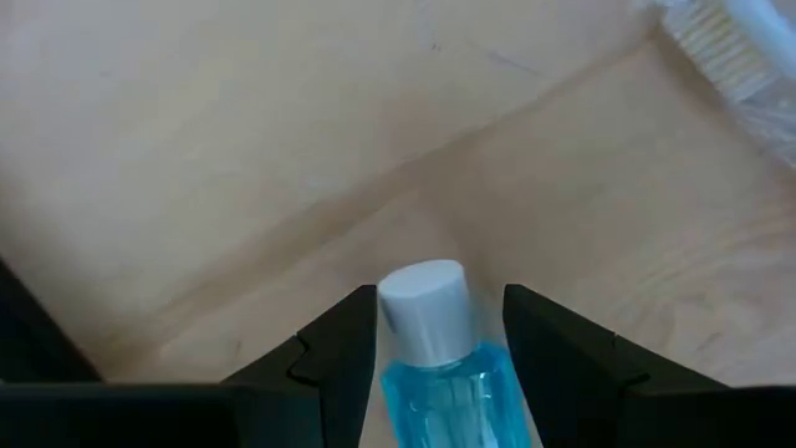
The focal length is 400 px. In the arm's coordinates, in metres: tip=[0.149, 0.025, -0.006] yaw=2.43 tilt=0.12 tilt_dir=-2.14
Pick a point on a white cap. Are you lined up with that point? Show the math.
White cap: at (425, 305)
Spot straight below the gripper: (438, 298)
Gap right in the image ~ -0.004 m
Gap up in the image ~ 0.002 m
Image right, in the arm's axes = (cos(yaw), sin(yaw)) = (cos(2.43), sin(2.43)) = (-0.757, 0.653)
Image up, in the arm's axes = (-sin(yaw), cos(yaw)) = (-0.653, -0.757)
Move = gap right * image right + gap up * image up = -0.004 * (-0.757, 0.653) + 0.002 * (-0.653, -0.757) = (0.002, -0.004) m
Goal = tip + move = (0.149, 0.025) + (0.002, -0.004) = (0.151, 0.021) m
Distance to move = sqrt(0.002**2 + (-0.004)**2) = 0.004 m
Lined up (within 0.02 m)? 0.004 < 0.02, so yes
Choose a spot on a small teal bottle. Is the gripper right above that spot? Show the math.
Small teal bottle: at (435, 375)
Spot straight below the gripper: (438, 298)
Gap right in the image ~ -0.001 m
Gap up in the image ~ -0.019 m
Image right, in the arm's axes = (cos(yaw), sin(yaw)) = (cos(2.43), sin(2.43)) = (-0.757, 0.653)
Image up, in the arm's axes = (-sin(yaw), cos(yaw)) = (-0.653, -0.757)
Move = gap right * image right + gap up * image up = -0.001 * (-0.757, 0.653) + (-0.019) * (-0.653, -0.757) = (0.013, 0.014) m
Goal = tip + move = (0.149, 0.025) + (0.013, 0.014) = (0.162, 0.039) m
Distance to move = sqrt(0.013**2 + 0.014**2) = 0.019 m
Lined up (within 0.02 m)? 0.019 < 0.02, so yes
